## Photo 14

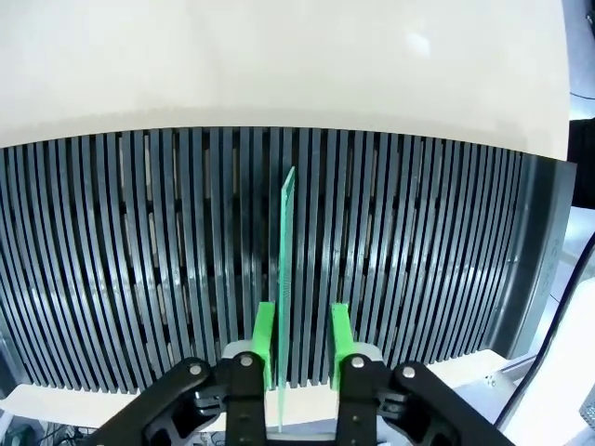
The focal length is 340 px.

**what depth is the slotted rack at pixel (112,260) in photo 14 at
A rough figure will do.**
7in.

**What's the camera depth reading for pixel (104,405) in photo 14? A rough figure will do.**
9in.

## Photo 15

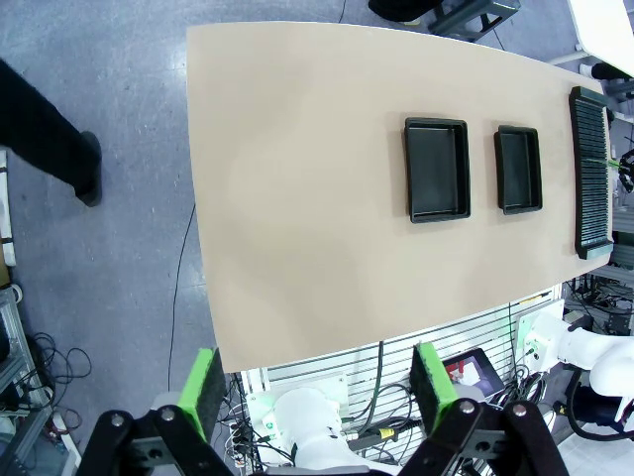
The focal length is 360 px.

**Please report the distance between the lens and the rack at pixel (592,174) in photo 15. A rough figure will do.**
31in.

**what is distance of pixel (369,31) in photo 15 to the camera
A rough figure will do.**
23in.

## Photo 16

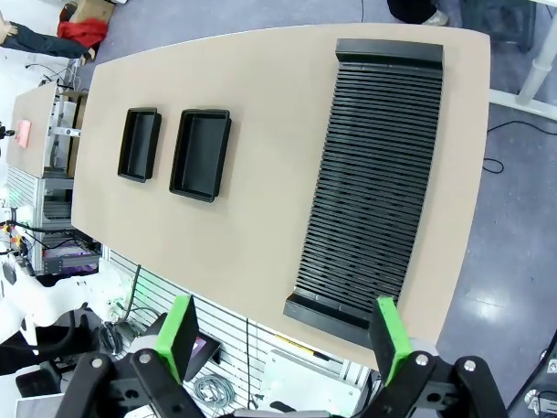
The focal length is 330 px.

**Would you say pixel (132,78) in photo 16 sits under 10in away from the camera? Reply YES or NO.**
NO.

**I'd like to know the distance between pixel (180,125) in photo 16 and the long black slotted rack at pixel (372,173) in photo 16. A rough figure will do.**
17in.

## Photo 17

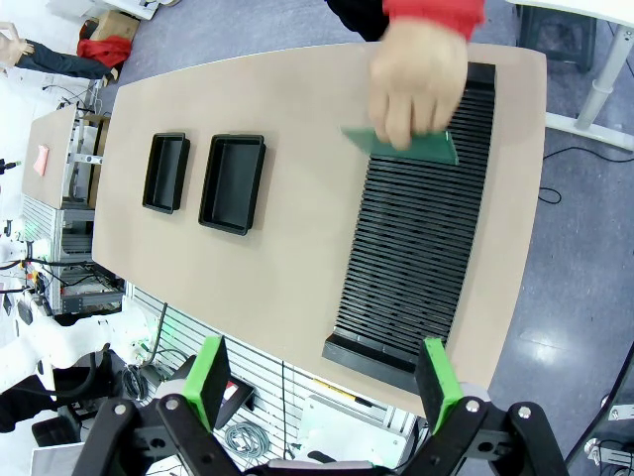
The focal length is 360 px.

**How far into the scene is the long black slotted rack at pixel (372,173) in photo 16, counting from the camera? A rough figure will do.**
20in.

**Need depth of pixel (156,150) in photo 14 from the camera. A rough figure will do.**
6in.

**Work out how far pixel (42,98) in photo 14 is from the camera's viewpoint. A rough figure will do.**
6in.

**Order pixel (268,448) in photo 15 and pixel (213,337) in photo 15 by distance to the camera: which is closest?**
Pixel (268,448) in photo 15.

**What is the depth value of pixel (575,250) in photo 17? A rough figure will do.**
42in.

